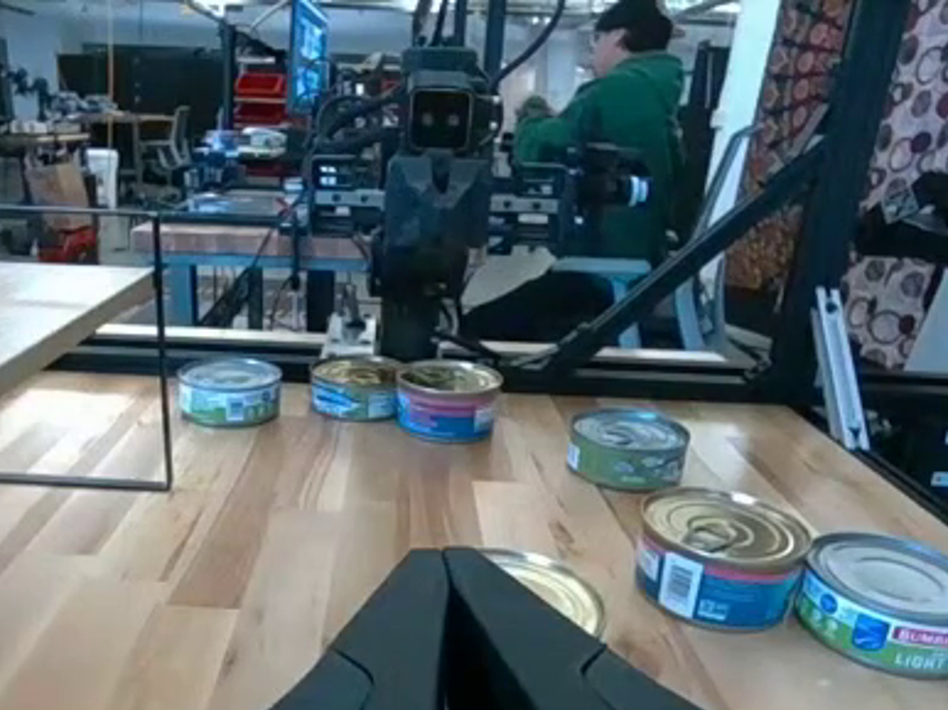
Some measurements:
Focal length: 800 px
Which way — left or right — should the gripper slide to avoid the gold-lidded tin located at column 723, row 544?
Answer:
left
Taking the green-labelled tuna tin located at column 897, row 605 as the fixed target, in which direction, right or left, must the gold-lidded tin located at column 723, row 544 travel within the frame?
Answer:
right
